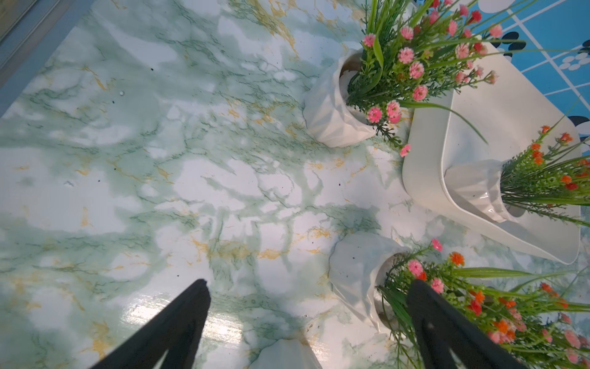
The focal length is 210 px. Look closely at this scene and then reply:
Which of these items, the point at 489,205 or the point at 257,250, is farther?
the point at 489,205

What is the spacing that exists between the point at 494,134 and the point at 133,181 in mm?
621

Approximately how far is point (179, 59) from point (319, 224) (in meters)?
0.243

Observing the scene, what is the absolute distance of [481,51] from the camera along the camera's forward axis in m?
0.159

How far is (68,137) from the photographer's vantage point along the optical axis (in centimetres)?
18.8

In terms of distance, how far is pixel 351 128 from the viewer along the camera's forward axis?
0.729 ft

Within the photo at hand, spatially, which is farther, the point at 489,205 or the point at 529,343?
the point at 489,205

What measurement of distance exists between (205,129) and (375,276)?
230 mm

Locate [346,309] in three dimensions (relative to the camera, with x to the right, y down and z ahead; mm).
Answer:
(56, 171, 277)

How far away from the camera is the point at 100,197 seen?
0.632 ft

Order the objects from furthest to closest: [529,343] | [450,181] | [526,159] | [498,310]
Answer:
[450,181], [526,159], [529,343], [498,310]

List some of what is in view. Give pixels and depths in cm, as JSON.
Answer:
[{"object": "green-veined marble tabletop", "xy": [159, 160], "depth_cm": 21.3}]

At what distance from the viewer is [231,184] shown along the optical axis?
23.6 cm

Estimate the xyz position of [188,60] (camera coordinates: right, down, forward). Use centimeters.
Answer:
(-13.0, -11.8, 23.0)

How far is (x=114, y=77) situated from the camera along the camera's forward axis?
204mm

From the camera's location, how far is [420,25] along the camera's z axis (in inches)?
6.26

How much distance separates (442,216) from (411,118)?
6.59 inches

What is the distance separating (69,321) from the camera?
0.179m
